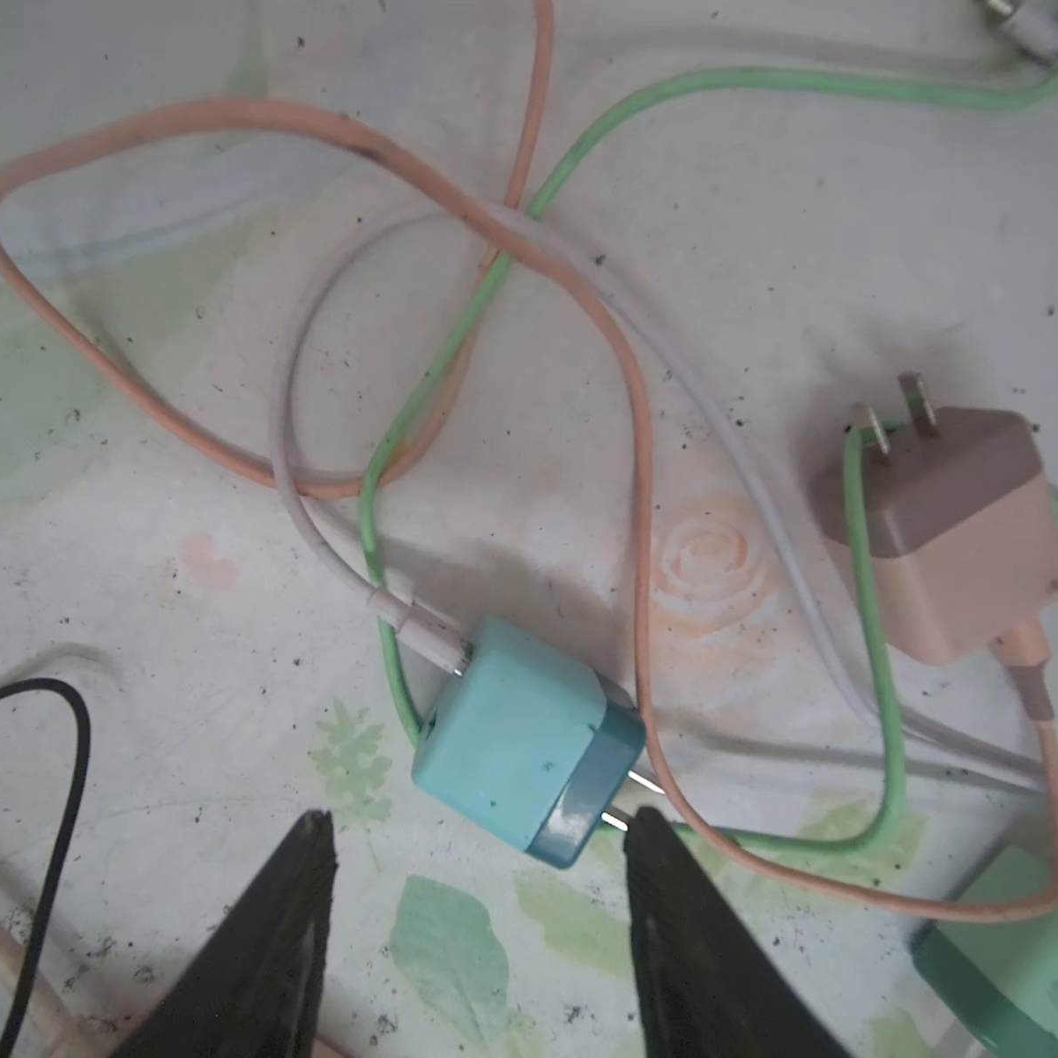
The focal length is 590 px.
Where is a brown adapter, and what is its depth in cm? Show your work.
Pixel: (964, 538)
Edge pixels: (869, 536), (1052, 506)
Apparent size = √((1052 - 869)² + (536 - 506)²) = 185 px
True size ≈ 4.2 cm
Distance = focal length × true size / apparent size = 590 × 4.2 / 185 = 13.4 cm
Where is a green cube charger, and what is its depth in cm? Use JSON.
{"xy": [1053, 986], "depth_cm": 14.9}
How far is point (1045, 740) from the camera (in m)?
0.163
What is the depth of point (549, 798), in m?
0.139
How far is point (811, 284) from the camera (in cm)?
15.6
